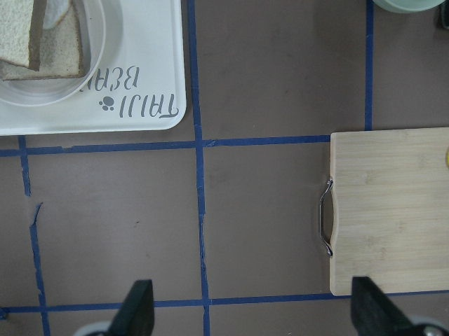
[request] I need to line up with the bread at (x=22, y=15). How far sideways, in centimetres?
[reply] 25.2 left
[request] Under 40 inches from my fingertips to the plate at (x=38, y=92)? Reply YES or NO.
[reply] YES.
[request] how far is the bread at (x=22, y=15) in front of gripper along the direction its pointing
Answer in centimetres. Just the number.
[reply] 24.0
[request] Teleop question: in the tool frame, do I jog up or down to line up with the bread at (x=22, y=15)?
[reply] up
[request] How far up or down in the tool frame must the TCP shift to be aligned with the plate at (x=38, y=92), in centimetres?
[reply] 13.5 up
